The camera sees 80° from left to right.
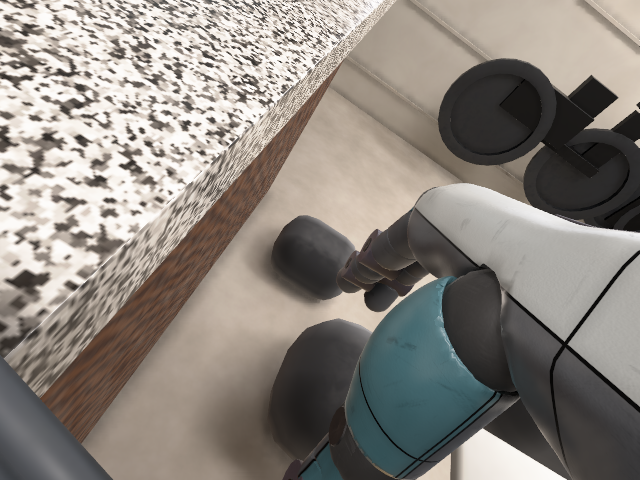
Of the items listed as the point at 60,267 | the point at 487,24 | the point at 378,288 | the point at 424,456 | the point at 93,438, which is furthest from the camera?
the point at 487,24

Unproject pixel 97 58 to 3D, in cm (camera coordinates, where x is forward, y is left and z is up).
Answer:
(22.8, 13.4, 11.0)

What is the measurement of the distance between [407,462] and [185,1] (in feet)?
1.215

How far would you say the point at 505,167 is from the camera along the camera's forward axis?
2.474 meters

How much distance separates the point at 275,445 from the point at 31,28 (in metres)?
1.047

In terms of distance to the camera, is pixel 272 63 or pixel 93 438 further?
pixel 93 438

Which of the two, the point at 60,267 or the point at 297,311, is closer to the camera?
the point at 60,267

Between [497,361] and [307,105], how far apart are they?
969 millimetres

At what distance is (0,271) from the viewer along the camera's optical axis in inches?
5.40

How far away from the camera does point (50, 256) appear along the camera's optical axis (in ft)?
0.488

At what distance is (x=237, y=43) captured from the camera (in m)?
0.323

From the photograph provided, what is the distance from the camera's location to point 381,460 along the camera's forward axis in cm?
10.6

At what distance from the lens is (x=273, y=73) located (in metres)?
0.323

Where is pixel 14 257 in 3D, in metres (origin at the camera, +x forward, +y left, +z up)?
(0.142, 0.115, -0.007)

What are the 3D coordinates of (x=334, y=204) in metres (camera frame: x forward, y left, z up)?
(1.765, -0.068, 0.166)

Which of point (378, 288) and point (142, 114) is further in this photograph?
point (378, 288)

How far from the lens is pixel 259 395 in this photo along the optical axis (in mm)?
1074

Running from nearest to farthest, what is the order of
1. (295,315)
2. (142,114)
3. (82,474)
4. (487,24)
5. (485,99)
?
(82,474), (142,114), (295,315), (485,99), (487,24)

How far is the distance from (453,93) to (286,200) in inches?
40.12

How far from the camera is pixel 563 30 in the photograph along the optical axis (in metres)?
1.948

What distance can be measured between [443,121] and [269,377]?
1.561m

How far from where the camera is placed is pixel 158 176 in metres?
0.198

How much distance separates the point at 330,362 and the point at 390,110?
197.8cm
